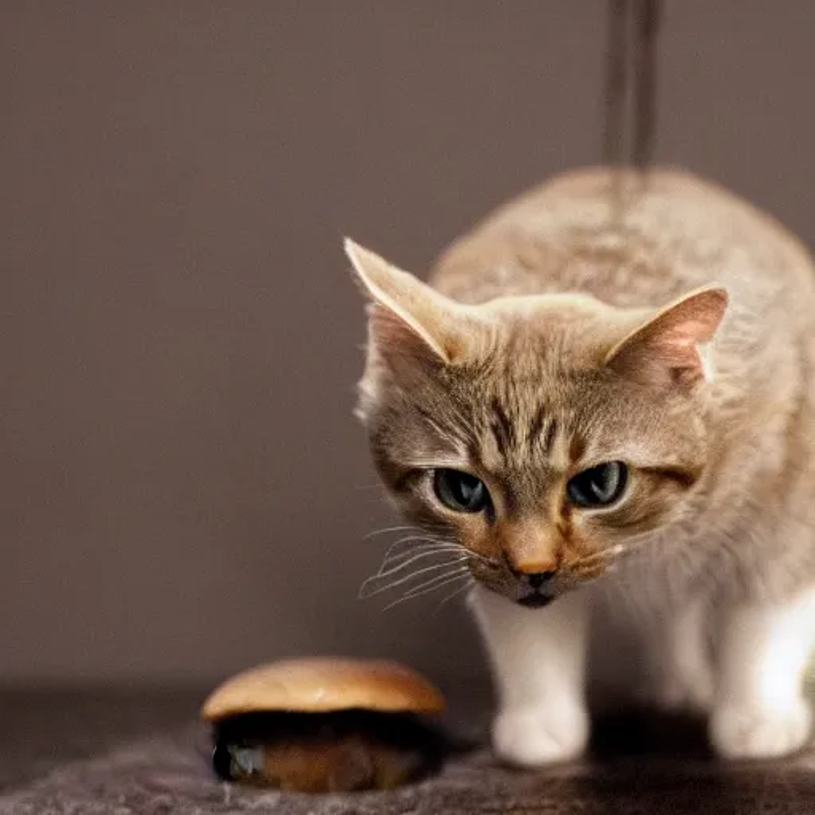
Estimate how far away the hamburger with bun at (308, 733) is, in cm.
67.5
